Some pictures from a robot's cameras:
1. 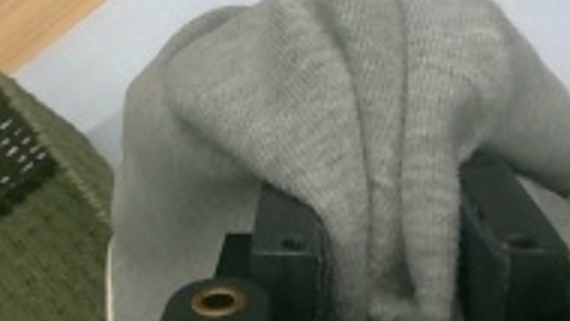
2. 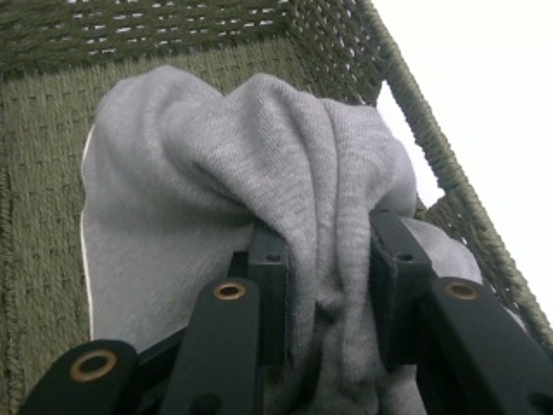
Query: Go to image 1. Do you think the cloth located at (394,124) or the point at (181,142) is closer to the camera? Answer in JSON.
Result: {"answer": "cloth located at (394,124)"}
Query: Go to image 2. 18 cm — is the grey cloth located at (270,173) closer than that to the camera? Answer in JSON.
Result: {"answer": true}
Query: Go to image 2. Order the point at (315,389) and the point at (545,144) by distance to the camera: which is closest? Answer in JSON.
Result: {"answer": "point at (315,389)"}
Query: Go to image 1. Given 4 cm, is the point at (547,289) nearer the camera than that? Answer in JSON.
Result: {"answer": false}
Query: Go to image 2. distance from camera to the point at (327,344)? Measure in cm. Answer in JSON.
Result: {"answer_cm": 8.8}
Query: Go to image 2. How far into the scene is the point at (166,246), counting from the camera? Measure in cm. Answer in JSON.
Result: {"answer_cm": 12.2}
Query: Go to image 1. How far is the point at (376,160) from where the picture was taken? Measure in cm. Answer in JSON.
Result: {"answer_cm": 9.2}
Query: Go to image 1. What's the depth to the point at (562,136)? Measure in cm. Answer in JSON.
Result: {"answer_cm": 13.2}
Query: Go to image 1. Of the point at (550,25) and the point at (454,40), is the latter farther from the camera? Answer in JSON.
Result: {"answer": false}
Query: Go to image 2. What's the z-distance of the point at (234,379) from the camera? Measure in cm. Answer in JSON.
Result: {"answer_cm": 5.2}
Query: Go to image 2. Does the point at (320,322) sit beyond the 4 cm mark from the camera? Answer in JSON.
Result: {"answer": true}
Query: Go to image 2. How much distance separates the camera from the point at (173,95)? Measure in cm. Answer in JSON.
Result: {"answer_cm": 11.4}
